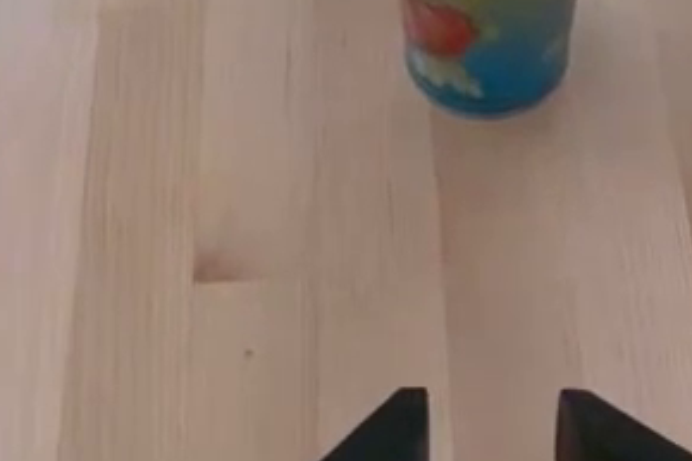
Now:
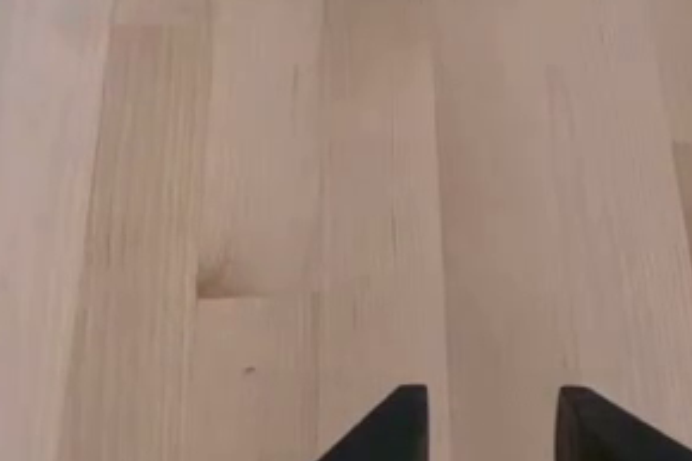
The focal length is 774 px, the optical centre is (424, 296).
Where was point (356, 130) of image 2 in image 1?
[351, 109]
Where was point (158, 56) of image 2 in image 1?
[149, 40]
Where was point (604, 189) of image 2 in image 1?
[602, 164]
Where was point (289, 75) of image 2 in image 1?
[282, 56]
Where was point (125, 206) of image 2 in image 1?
[119, 192]
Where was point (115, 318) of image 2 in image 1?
[113, 305]
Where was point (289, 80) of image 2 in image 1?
[282, 60]
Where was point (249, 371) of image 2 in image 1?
[248, 354]
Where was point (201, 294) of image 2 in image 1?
[199, 278]
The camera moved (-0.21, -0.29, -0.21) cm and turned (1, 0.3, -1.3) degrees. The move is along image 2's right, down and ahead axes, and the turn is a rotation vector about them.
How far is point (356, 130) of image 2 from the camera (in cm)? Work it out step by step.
In image 1: (351, 109)
Lens distortion: small
Without the rotation = (351, 109) rotated by (-1, -0.3, 1.3) degrees = (351, 122)
Disparity in y = 122 - 130 = -8 px, too small to triangulate
Estimated depth ≈ 31.6 cm
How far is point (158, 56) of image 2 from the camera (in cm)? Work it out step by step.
In image 1: (149, 40)
Lens distortion: small
Without the rotation = (149, 40) rotated by (-1, -0.3, 1.3) degrees = (152, 48)
Disparity in y = 48 - 56 = -8 px, too small to triangulate
Estimated depth ≈ 33.3 cm
